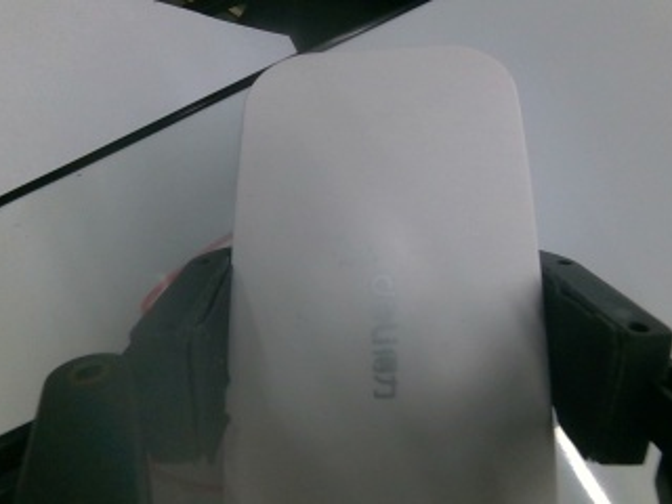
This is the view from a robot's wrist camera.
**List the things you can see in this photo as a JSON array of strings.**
["pale oblong object with rounded corners", "black gripper jaws", "white surface", "reddish item partly hidden"]

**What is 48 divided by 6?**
It is 8.

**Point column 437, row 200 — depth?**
~3.5 in

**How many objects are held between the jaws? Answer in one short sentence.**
There is one object held between the jaws.

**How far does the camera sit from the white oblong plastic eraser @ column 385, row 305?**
~3.4 in

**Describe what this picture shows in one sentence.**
A pale oblong object with rounded corners and a faint grey logo sits between black gripper jaws above a white surface.

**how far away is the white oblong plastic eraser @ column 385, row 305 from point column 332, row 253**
~0.6 in

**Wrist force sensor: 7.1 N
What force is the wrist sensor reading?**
7.1 N

